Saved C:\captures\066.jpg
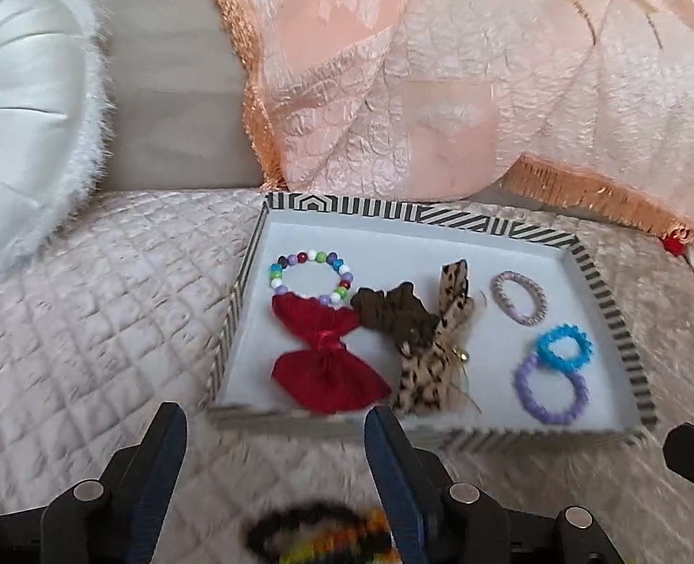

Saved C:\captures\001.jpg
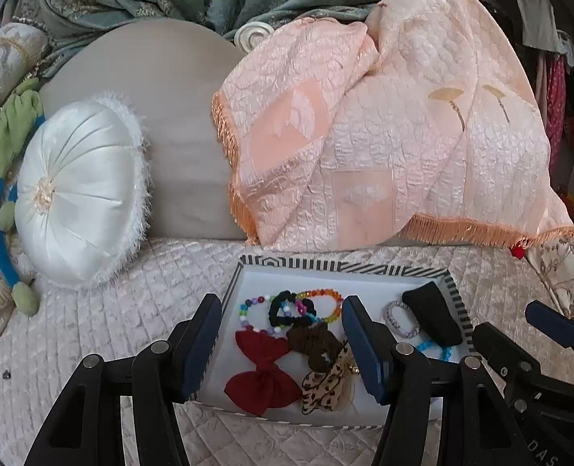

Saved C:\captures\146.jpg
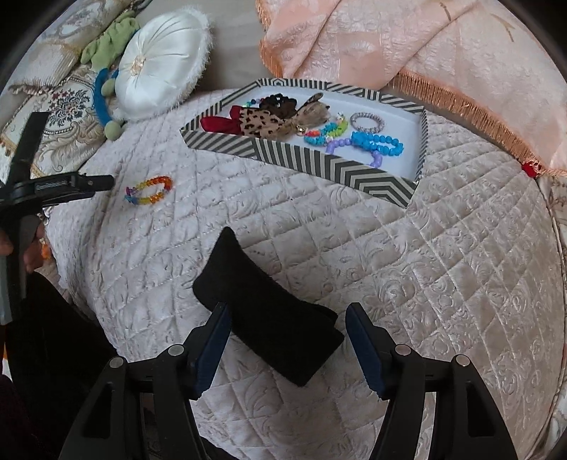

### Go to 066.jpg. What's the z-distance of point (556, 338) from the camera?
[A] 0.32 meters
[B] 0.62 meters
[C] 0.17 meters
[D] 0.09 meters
A

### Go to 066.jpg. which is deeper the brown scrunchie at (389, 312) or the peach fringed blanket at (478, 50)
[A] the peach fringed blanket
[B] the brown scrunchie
A

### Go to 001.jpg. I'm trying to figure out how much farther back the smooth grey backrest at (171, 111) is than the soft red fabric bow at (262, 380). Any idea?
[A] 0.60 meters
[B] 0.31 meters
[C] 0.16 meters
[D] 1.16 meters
C

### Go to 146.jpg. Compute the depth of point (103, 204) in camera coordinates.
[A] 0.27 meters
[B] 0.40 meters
A

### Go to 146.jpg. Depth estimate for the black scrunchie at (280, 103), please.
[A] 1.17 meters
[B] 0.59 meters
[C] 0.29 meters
C

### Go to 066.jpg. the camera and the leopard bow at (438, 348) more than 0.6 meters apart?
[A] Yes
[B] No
B

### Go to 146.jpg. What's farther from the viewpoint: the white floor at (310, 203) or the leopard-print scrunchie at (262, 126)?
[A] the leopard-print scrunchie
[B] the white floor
A

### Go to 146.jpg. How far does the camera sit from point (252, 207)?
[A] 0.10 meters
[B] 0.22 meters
B

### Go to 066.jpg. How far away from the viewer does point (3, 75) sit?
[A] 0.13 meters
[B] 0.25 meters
B

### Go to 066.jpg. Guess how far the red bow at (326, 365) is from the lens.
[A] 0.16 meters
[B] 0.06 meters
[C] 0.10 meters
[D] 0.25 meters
D

